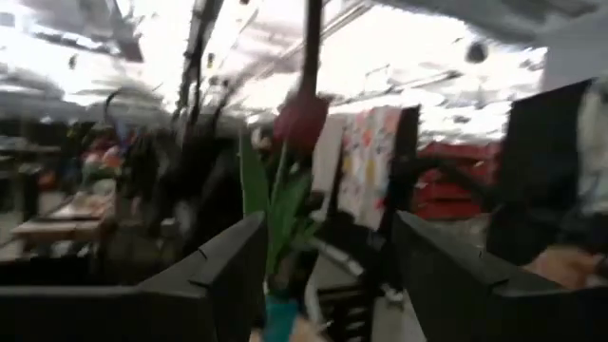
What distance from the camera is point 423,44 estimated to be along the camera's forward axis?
4.099 metres

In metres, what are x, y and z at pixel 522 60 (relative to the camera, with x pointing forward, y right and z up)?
(4.001, 2.855, 1.490)

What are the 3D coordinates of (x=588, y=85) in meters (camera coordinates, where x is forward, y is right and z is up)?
(1.580, 1.467, 0.455)

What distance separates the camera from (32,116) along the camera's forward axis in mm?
4249

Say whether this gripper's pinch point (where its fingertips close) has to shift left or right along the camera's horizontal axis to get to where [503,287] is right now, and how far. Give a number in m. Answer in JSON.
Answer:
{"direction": "right", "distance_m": 0.028}

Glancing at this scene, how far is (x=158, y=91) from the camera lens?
15.275 ft

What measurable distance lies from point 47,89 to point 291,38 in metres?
3.542

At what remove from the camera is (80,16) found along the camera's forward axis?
3977mm

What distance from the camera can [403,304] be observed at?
8.839ft

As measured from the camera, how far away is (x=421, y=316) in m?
0.086

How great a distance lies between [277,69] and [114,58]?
94.72 inches

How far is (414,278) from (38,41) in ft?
19.205

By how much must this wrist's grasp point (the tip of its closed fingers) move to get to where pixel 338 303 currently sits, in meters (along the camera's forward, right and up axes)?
(0.709, 0.077, -0.328)

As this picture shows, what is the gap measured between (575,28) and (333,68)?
255.9 centimetres

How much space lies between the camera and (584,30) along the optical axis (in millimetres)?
2661

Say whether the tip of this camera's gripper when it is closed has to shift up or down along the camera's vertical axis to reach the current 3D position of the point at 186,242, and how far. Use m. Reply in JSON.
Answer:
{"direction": "down", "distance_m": 0.032}

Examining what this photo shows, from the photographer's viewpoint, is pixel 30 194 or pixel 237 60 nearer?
pixel 30 194

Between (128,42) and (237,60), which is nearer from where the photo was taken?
(128,42)

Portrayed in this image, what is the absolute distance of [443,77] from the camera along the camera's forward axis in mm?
4162

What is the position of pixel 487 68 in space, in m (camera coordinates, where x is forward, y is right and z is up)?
(4.082, 2.435, 1.403)

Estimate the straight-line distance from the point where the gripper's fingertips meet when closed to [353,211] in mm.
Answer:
3364

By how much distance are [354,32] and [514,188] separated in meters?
2.970

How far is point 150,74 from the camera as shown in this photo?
4.605 m

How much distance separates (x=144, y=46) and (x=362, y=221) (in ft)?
12.701

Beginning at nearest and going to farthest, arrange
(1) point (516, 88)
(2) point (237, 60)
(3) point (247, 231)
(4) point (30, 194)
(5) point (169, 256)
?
1. (3) point (247, 231)
2. (5) point (169, 256)
3. (4) point (30, 194)
4. (1) point (516, 88)
5. (2) point (237, 60)

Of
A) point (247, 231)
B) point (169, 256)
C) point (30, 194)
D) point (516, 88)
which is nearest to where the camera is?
point (247, 231)

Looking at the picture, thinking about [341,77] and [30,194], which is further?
[341,77]
